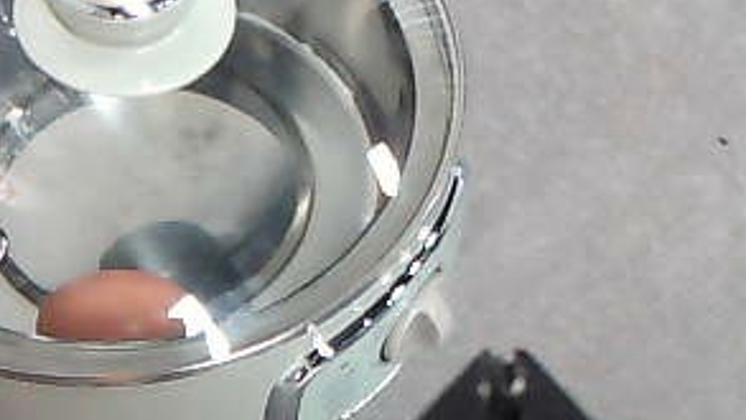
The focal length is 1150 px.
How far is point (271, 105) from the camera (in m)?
0.540
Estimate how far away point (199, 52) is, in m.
0.379
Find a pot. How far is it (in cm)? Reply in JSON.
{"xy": [90, 159], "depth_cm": 52.2}
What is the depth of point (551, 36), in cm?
62.7
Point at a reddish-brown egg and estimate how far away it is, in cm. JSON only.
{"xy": [115, 304], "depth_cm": 40.3}
